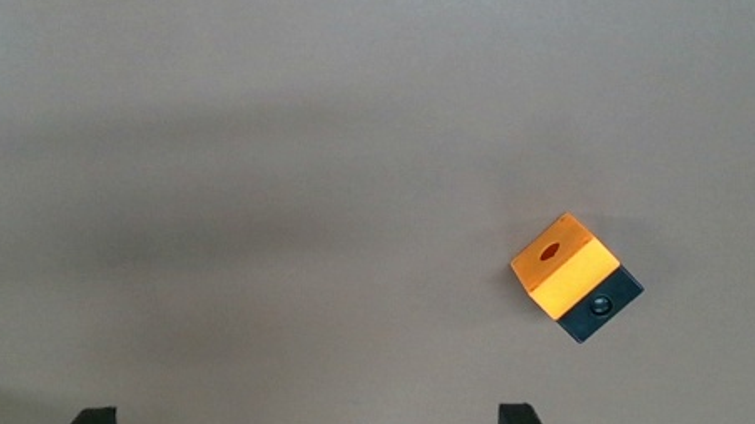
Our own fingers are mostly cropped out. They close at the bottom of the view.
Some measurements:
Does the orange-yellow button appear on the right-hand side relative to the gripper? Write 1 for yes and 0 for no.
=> 1
